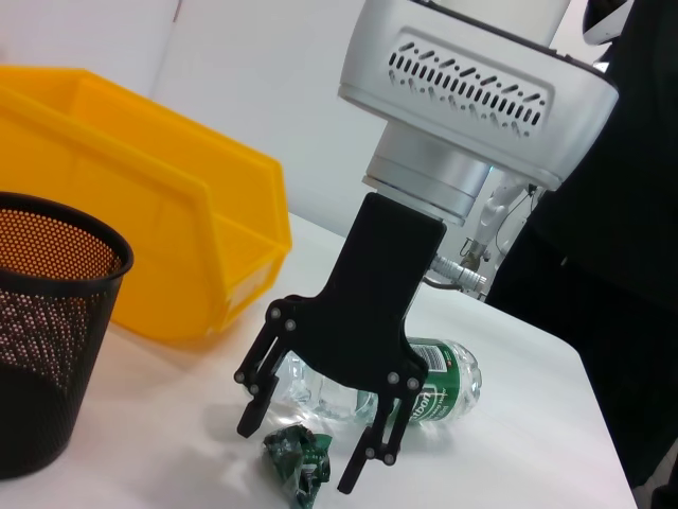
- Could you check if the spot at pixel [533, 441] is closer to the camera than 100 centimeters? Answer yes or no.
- Yes.
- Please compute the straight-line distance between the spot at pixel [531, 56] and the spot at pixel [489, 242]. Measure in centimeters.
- Roughly 222.3 centimeters in a straight line.
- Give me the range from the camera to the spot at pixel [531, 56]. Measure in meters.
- Looks like 0.235 meters.
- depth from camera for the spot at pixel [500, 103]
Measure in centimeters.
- Estimated at 23.8 centimeters.
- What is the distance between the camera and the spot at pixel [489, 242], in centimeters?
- Roughly 239.7 centimeters from the viewpoint.
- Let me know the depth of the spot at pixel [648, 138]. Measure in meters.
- About 0.925 meters.
